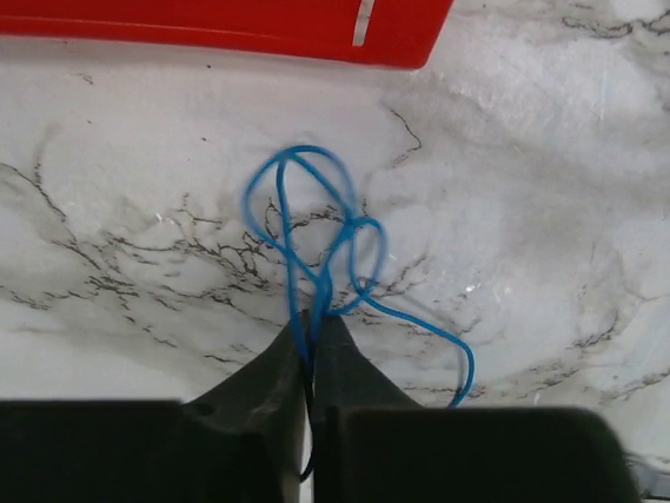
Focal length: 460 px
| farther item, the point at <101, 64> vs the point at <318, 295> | The point at <318, 295> |
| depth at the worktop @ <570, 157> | 142 mm |
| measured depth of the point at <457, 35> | 128 mm |
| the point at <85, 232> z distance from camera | 137 mm |
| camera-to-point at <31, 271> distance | 140 mm |
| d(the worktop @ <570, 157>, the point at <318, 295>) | 89 mm |
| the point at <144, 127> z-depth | 129 mm |
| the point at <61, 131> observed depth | 127 mm |
